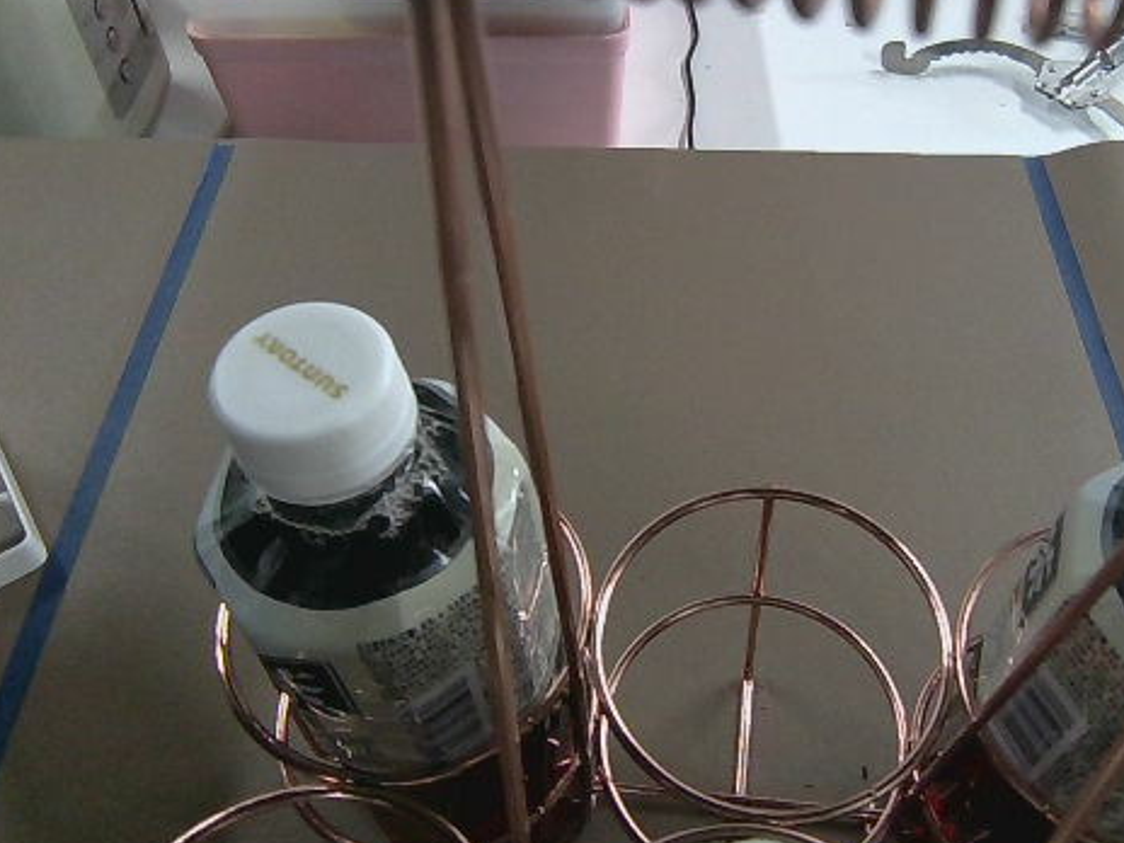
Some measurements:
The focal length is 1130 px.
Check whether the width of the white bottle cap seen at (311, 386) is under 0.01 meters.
nope
